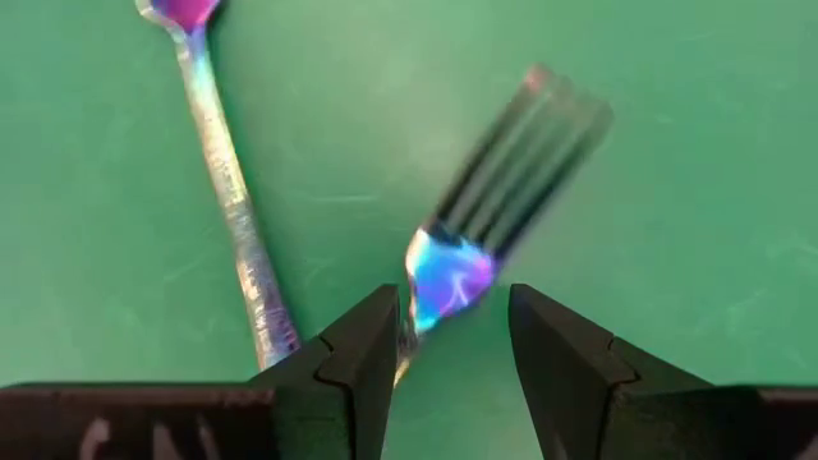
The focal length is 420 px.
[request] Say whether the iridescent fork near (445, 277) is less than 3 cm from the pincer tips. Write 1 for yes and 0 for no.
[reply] 1
